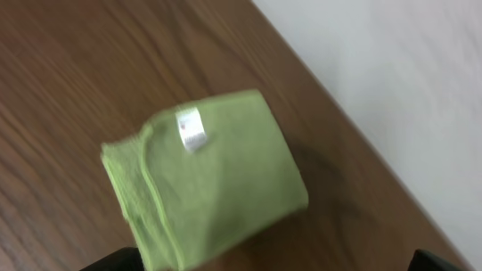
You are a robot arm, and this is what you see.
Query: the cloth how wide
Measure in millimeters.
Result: That'd be about 148 mm.
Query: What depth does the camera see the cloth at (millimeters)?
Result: Maybe 231 mm.
